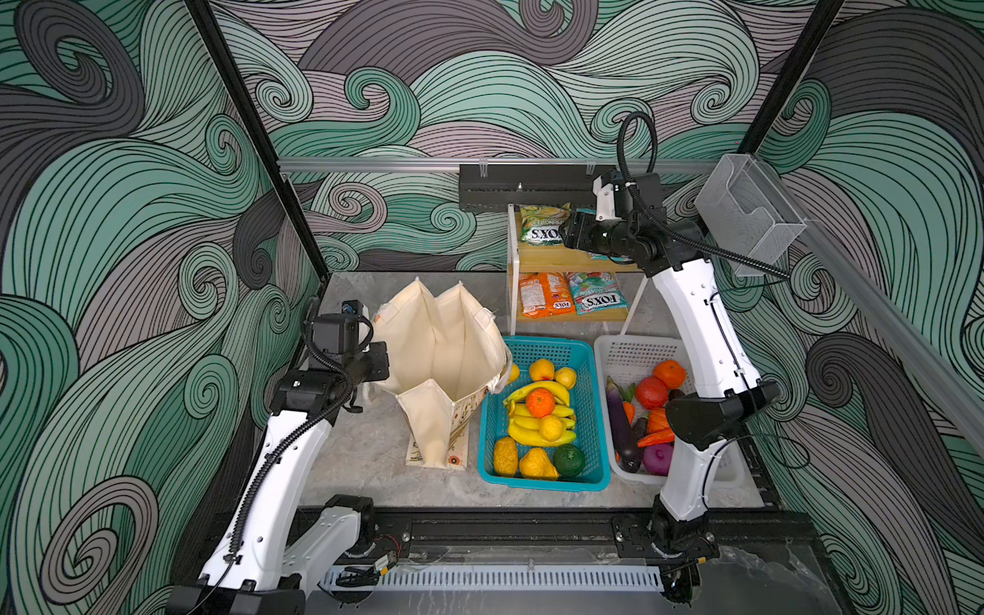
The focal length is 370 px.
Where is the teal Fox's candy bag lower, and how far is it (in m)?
(594, 292), 0.928 m
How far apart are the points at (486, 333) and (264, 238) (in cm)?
63.7
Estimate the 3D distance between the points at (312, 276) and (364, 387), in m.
0.68
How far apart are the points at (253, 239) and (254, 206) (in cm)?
8.1
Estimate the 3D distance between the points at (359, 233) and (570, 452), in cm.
86.6
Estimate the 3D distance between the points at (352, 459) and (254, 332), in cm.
39.5
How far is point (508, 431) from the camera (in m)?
0.85
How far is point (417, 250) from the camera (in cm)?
122.2
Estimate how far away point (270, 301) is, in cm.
98.6
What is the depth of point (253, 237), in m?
0.92
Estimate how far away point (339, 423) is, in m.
0.91
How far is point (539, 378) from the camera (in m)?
0.94
